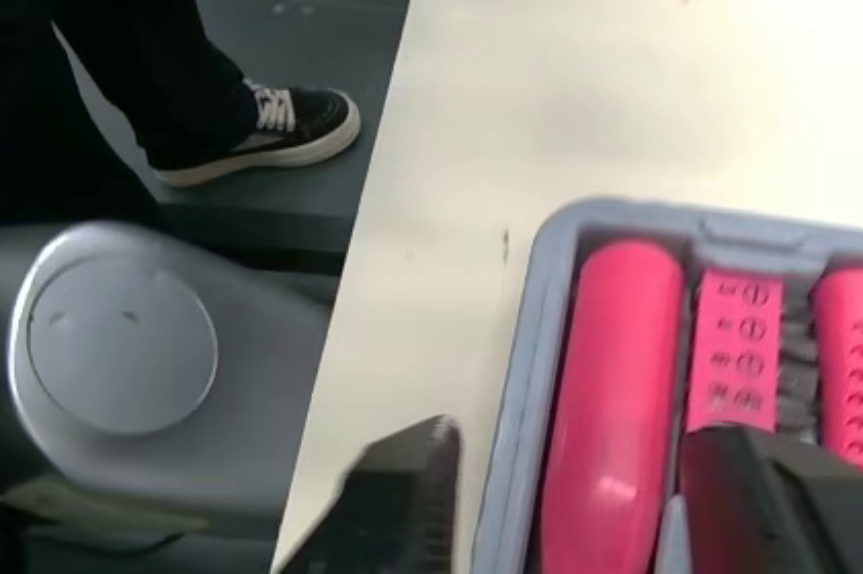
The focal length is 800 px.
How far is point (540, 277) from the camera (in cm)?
15.7
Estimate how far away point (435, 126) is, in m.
0.195
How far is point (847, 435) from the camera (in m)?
0.142
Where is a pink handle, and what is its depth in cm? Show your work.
Location: (603, 480)
Edge pixels: (548, 464), (664, 480)
Apparent size = sqrt((664 - 548)**2 + (480 - 464)**2) = 117 px
Real size ~ 2.0 cm
Distance = focal length * real size / apparent size = 800 * 2.0 / 117 = 13.7 cm
